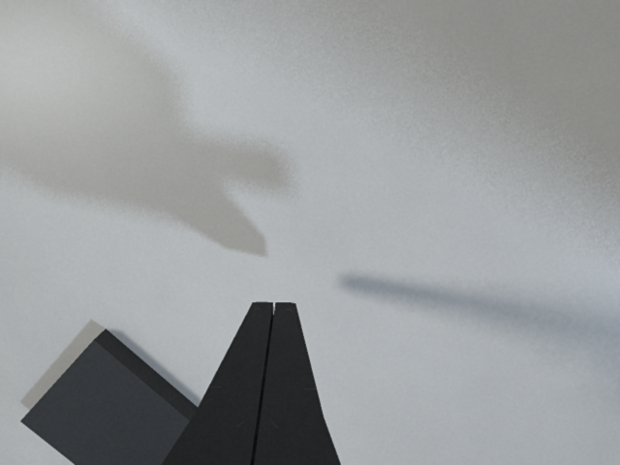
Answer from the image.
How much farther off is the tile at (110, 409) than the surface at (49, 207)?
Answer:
roughly 3 centimeters
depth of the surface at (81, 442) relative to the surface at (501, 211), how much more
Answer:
roughly 8 centimeters
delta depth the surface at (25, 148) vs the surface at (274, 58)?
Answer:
roughly 3 centimeters
